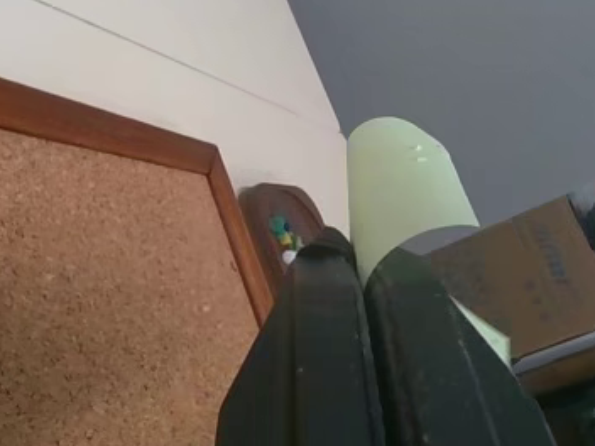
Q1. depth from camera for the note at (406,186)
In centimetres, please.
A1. Close to 9.9 cm.

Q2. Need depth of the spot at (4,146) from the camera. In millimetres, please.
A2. The depth is 197 mm.

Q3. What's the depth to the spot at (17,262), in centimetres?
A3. About 18.2 cm.

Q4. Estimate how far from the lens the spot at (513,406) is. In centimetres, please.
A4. 6.5 cm or so.

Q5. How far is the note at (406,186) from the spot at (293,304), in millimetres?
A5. My estimate is 32 mm.

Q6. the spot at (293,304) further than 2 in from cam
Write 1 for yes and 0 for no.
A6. 1

